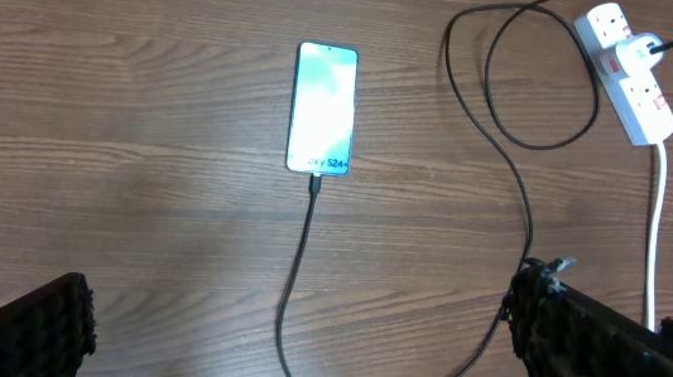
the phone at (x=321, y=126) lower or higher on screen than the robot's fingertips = higher
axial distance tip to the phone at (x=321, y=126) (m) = 0.381
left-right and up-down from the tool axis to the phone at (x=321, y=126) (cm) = right: 3.7; down: 11.7
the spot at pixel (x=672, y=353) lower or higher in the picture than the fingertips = lower
